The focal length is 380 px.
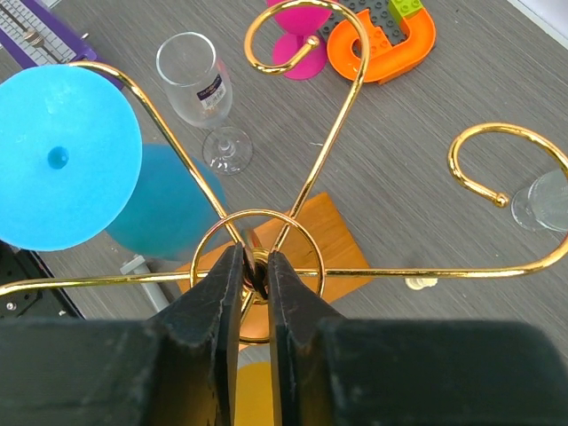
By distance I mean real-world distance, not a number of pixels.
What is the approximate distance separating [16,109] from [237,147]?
1.188ft

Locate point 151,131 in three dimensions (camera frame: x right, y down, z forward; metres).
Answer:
(-0.174, -0.106, 0.493)

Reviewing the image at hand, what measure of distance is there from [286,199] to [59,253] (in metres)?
0.31

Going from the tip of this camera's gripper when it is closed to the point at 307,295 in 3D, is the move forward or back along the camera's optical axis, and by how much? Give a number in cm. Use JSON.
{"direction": "back", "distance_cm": 5.4}

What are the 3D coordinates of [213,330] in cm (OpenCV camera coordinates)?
(-1.3, 2.1, 6.9)

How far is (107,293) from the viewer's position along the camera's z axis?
476mm

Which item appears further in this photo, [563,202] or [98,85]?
[563,202]

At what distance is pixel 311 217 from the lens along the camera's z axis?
0.47 metres

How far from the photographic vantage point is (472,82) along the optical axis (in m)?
0.52

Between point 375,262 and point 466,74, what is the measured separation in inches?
11.06

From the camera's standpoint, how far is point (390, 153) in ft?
1.65

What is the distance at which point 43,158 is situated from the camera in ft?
0.48

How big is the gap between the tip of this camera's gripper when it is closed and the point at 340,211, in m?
0.35

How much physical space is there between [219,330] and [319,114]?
0.47 m

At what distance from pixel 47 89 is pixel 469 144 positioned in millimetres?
489

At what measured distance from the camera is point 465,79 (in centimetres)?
52.0

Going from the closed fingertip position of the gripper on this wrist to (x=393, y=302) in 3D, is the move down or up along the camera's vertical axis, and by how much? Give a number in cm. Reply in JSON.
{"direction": "down", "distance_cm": 9.0}

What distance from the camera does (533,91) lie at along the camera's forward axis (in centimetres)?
51.5

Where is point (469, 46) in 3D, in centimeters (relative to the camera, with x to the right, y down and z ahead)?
(24.9, -22.5, 52.9)

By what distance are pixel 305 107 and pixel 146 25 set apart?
0.26 m

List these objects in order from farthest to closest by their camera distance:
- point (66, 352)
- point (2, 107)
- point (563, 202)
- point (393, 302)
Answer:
1. point (393, 302)
2. point (563, 202)
3. point (2, 107)
4. point (66, 352)

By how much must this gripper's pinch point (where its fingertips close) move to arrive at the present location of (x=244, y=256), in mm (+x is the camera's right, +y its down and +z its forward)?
(-3, -2, -9)

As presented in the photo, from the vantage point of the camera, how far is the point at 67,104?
5.79 inches

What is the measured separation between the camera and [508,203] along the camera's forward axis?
49.0 centimetres

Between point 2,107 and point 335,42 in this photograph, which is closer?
point 2,107

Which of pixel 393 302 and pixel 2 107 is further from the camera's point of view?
pixel 393 302

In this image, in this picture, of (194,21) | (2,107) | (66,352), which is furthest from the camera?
(194,21)
